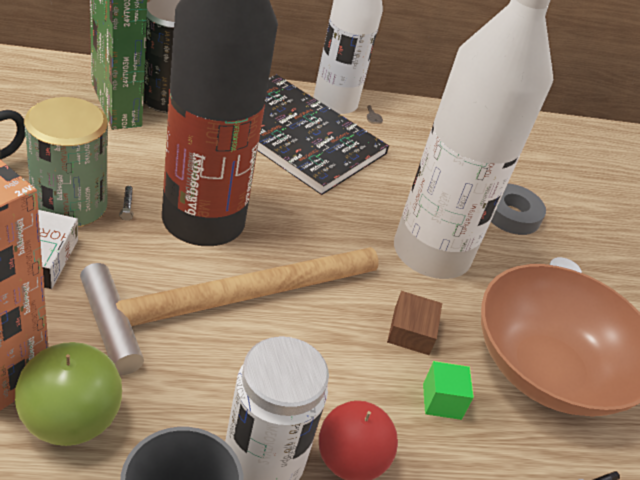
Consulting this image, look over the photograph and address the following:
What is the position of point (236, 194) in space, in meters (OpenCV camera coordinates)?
(-0.081, -0.044, 0.770)

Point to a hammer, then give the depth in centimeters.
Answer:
[201,297], 72.2 centimeters

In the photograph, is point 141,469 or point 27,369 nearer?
point 141,469

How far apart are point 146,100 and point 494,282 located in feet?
1.534

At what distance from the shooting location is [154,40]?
2.914 feet

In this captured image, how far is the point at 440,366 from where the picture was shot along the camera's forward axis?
0.700 metres

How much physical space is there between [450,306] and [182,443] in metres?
0.355

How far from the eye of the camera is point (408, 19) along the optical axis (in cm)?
116.4

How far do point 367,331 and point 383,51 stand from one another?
578 mm

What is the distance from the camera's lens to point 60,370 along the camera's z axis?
579mm

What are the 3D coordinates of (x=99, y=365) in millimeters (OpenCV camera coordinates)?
(-166, 94, 595)

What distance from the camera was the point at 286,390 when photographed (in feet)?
1.779

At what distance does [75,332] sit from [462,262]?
1.277ft

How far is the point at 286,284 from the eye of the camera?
0.760 metres

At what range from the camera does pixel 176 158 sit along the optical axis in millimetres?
741

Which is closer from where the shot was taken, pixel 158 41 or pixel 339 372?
pixel 339 372

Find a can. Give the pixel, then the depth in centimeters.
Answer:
(68, 157), 72.2 centimeters

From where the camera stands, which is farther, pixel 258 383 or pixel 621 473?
pixel 621 473

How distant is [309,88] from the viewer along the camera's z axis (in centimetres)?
105.4
